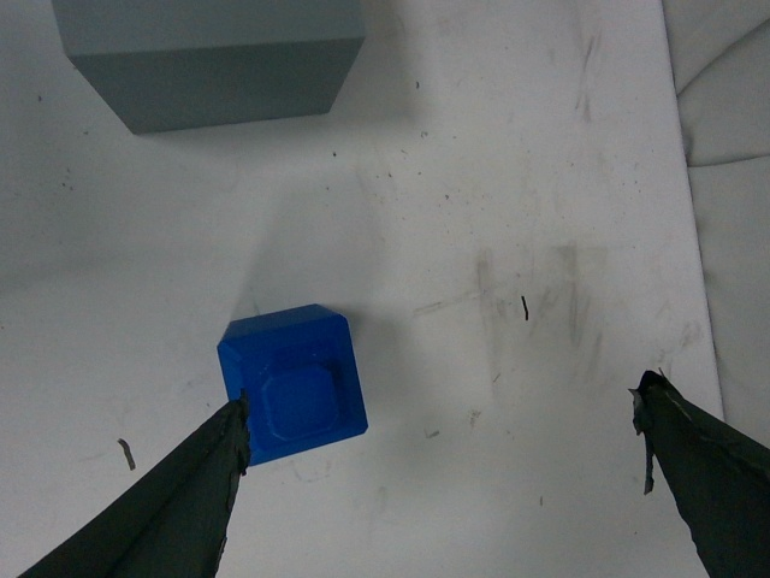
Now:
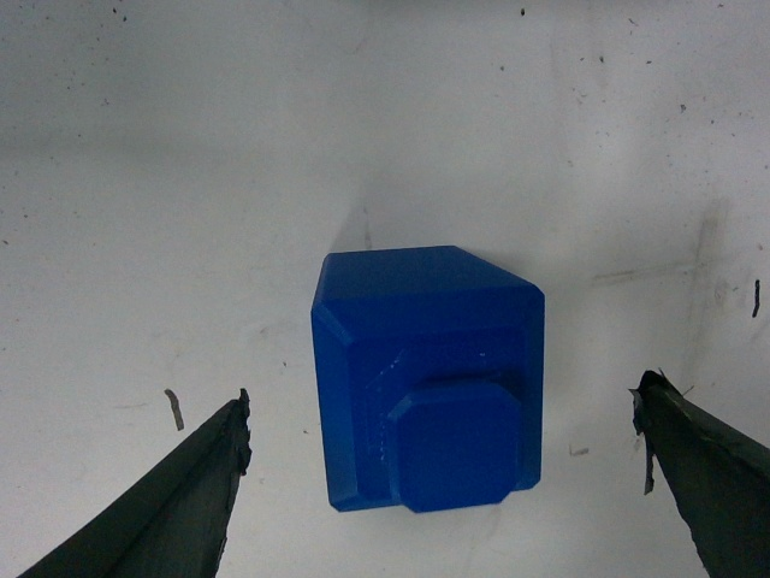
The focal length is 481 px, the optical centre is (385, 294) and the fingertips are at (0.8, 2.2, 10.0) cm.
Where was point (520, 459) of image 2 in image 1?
[341, 406]
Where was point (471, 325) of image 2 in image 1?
[305, 340]
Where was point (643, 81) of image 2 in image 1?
[418, 184]
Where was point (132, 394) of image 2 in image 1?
[92, 448]
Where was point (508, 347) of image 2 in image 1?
[327, 348]
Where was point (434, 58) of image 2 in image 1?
[283, 187]
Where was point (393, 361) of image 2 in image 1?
[265, 365]
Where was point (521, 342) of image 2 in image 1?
[335, 345]
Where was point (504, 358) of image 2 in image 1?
[326, 355]
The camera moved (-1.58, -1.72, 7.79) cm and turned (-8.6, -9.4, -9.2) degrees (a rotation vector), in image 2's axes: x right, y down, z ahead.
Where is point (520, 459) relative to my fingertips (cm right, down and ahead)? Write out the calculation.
In image 1: (341, 406)
Lens distortion: small
Corrected for the turn = (341, 406) rotated by (8.6, 9.4, 9.2) degrees = (409, 330)
Shift in y = 330 - 459 = -129 px
Pixels from centre = 330 - 294 = 36 px
Depth = (focal length * move down - pixels from centre * move ahead) / shift = (481 * (-1.72) - 36 * 7.79) / (-129) = (-827.32 - 280.44) / (-129) = -1107.76 / (-129) = 8.6 cm
Right of the camera = (x - centre x) * depth / focal length = (520 - 385) * 8.6 / 481 = 2.4 cm
Down from the camera = (y - centre y) * depth / focal length = (459 - 294) * 8.6 / 481 = 3.0 cm
Offset = (right, down, depth) - fingertips = (2.4, 3.0, 8.6) - (0.8, 2.2, 10.0) = (1.6, 0.8, -1.4) cm
Between the fingers? yes
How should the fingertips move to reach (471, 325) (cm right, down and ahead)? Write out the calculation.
In image 1: (305, 340)
Lens distortion: small
Corrected for the turn = (305, 340) rotated by (8.6, 9.4, 9.2) degrees = (384, 261)
Shift in x = 384 - 471 = -87 px
Pixels from centre = 384 - 385 = -1 px
Depth = (focal length * move right - pixels from centre * move ahead) / shift = (481 * (-1.58) - (-1) * 7.79) / (-87) = (-759.98 - (-7.79)) / (-87) = -752.19 / (-87) = 8.6 cm
Right of the camera = (x - centre x) * depth / focal length = (471 - 385) * 8.6 / 481 = 1.5 cm
Down from the camera = (y - centre y) * depth / focal length = (325 - 294) * 8.6 / 481 = 0.6 cm
Offset = (right, down, depth) - fingertips = (1.5, 0.6, 8.6) - (0.8, 2.2, 10.0) = (0.7, -1.6, -1.4) cm
Between the fingers? no
